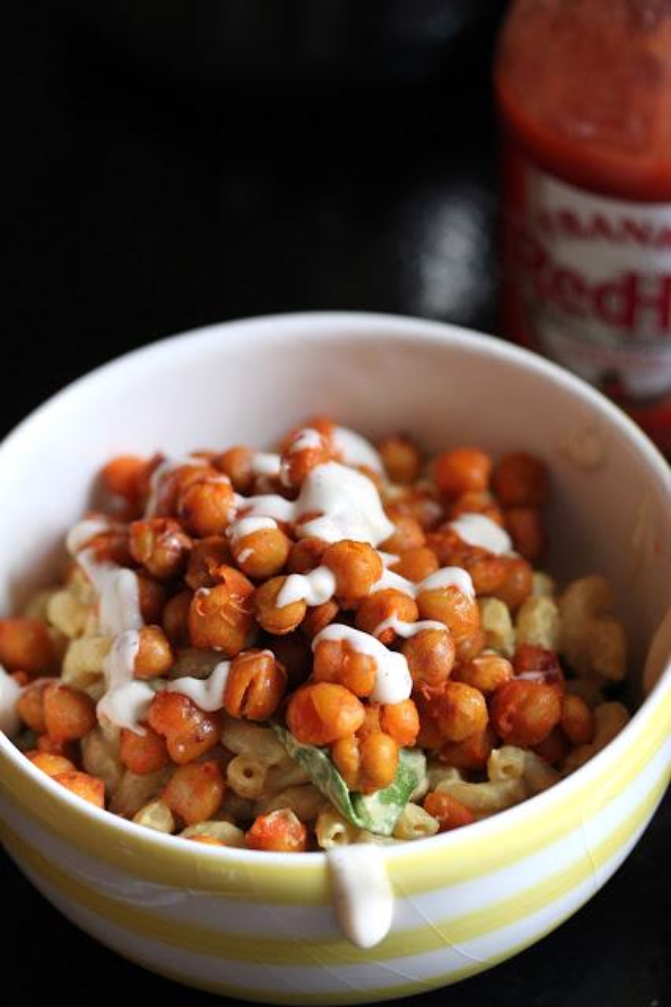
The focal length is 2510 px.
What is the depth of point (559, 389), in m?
0.477
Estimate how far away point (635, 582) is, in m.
0.463
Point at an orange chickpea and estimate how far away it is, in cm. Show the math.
Location: (323, 713)
Edge pixels: (287, 716), (363, 710)
Apparent size = √((363 − 287)² + (716 − 710)²) = 76 px
Real size ≈ 1.2 cm
Depth = focal length × real size ÷ apparent size = 2510 × 1.2 ÷ 76 = 39.6 cm
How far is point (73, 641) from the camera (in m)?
0.454
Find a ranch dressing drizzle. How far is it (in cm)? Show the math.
Location: (361, 892)
Edge pixels: (350, 845), (372, 946)
Apparent size = √((372 − 350)² + (946 − 845)²) = 103 px
Real size ≈ 1.6 cm
Depth = focal length × real size ÷ apparent size = 2510 × 1.6 ÷ 103 = 39.0 cm
